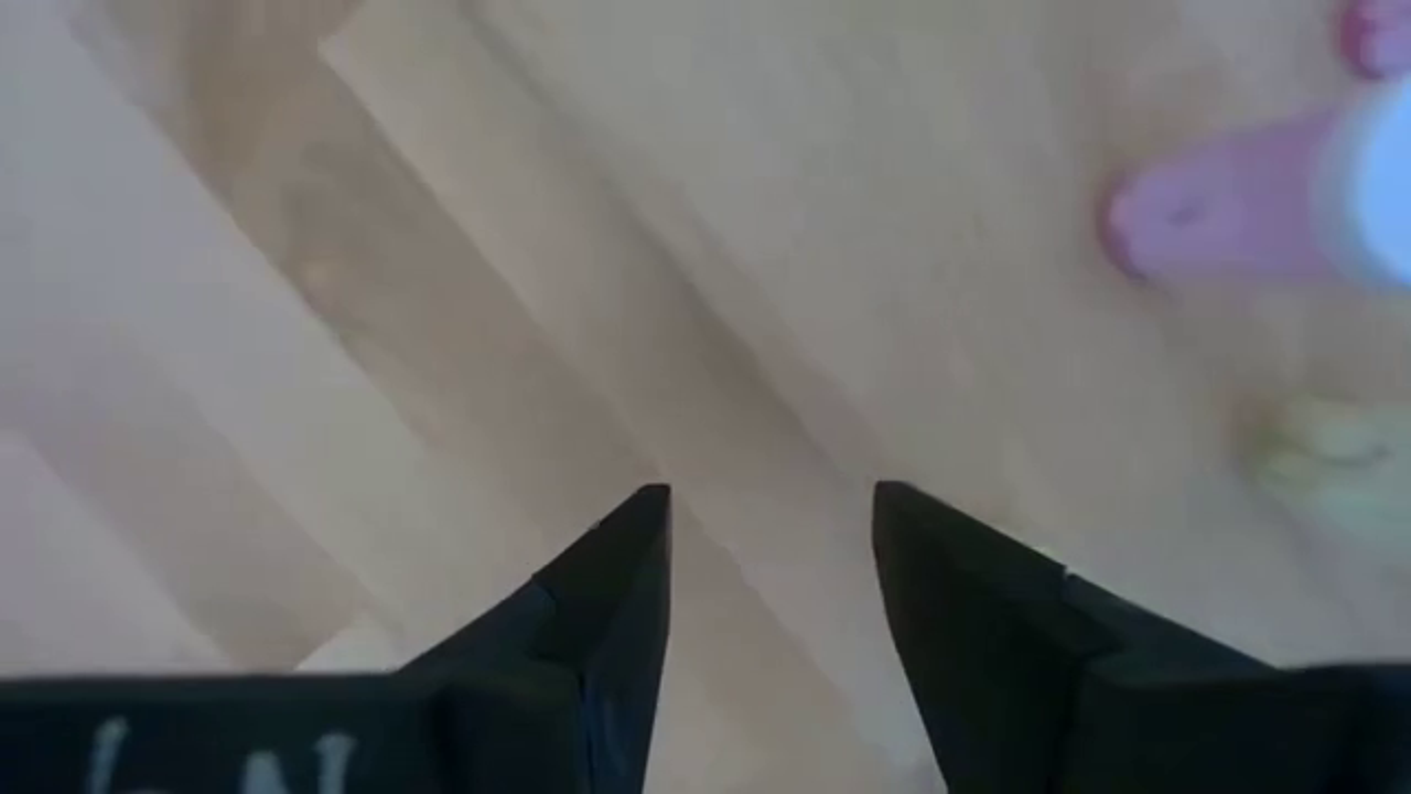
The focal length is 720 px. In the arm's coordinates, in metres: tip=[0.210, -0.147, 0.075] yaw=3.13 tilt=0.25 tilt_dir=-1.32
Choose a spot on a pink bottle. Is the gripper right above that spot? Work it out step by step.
Pink bottle: at (1282, 201)
Where the gripper would land: (761, 424)
Error right in the picture ≈ 0.065 m
Error up in the picture ≈ 0.046 m
Picture right, in the arm's axes = (cos(yaw), sin(yaw)) = (cos(3.13), sin(3.13)) = (-1.000, 0.012)
Picture up, in the arm's axes = (-sin(yaw), cos(yaw)) = (-0.012, -1.000)
Move = error right * picture right + error up * picture up = 0.065 * (-1.000, 0.012) + 0.046 * (-0.012, -1.000) = (-0.066, -0.045) m
Goal = tip + move = (0.210, -0.147) + (-0.066, -0.045) = (0.144, -0.192) m
Length of the move = sqrt((-0.066)^2 + (-0.045)^2) = 0.080 m
Lined up (within 0.02 m)? 0.080 >= 0.02, so no
